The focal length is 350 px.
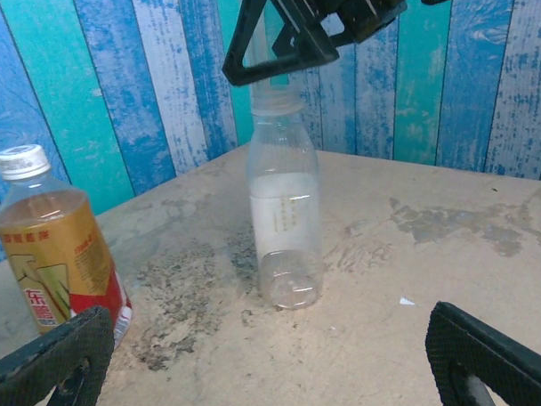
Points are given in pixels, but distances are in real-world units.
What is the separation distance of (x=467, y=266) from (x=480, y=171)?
32.8 cm

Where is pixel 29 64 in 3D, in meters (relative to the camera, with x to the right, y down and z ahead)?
(-0.328, -0.188, 0.463)

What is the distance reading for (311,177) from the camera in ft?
0.93

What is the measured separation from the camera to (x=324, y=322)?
0.32 meters

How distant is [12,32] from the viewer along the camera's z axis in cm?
44.2

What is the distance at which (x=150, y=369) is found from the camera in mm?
286

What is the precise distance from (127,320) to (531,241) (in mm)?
438

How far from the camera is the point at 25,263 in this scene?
0.25m

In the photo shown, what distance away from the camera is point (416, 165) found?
61.2 cm

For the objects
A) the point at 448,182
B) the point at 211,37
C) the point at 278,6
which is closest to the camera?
the point at 278,6

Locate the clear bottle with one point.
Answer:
[285, 229]

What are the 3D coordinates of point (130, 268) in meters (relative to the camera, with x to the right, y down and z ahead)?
(-0.170, 0.079, 0.419)

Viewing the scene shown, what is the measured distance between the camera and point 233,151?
0.77m

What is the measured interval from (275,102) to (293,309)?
192 millimetres

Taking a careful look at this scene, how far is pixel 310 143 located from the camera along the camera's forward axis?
11.16 inches

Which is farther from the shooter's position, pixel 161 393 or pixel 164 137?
pixel 164 137

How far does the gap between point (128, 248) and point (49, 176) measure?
0.712 feet

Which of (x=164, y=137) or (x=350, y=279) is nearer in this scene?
(x=350, y=279)
